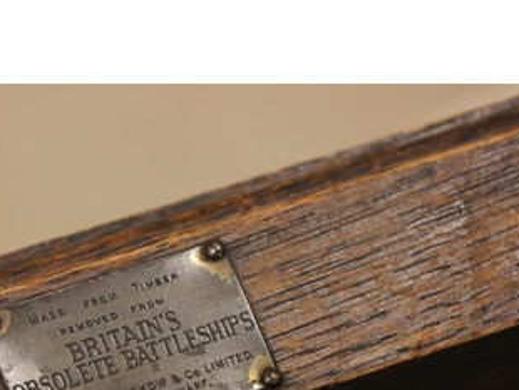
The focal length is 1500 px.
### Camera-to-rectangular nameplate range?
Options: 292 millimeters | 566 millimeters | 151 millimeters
292 millimeters

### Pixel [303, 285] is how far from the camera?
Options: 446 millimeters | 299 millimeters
299 millimeters

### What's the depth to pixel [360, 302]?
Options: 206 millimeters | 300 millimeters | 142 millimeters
300 millimeters

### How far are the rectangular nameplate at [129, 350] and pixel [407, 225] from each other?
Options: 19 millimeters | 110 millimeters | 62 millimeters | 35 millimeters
62 millimeters

